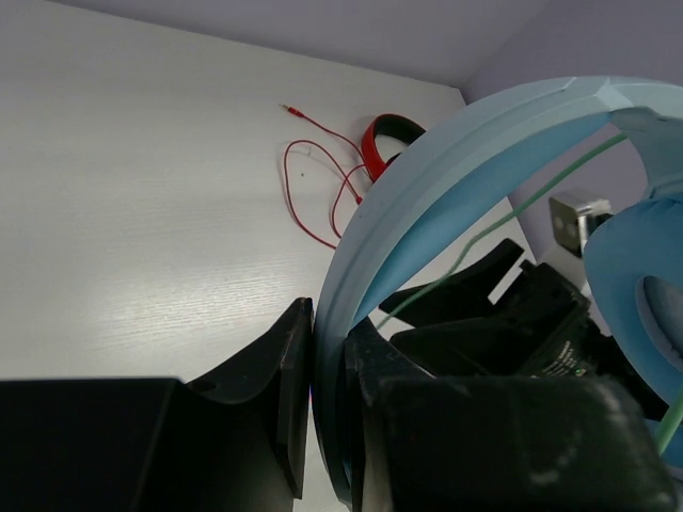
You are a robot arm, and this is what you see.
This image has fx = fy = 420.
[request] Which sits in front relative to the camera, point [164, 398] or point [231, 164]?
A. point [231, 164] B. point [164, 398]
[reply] B
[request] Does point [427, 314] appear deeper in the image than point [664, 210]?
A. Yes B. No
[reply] A
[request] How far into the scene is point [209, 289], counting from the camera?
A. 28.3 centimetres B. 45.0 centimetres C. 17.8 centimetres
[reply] B
